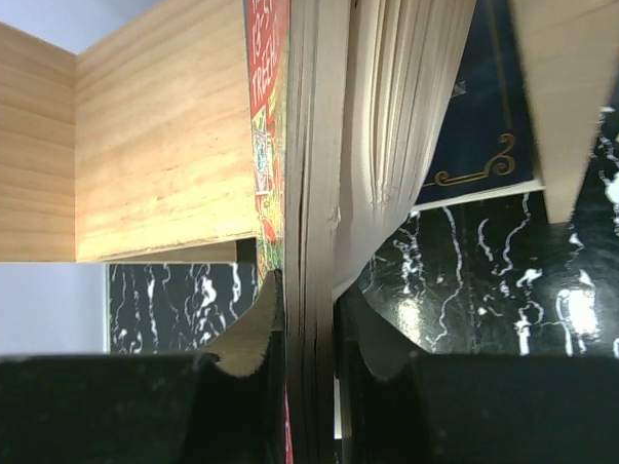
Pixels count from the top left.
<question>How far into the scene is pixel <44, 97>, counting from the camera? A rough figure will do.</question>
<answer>36 cm</answer>
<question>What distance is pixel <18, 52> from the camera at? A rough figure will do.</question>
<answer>34 cm</answer>
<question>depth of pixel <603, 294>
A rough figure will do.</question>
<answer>33 cm</answer>
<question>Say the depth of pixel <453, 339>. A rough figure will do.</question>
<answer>39 cm</answer>
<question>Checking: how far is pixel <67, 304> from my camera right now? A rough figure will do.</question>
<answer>72 cm</answer>
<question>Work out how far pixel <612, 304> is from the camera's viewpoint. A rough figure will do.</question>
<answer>33 cm</answer>
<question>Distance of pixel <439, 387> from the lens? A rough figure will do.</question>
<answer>3 cm</answer>
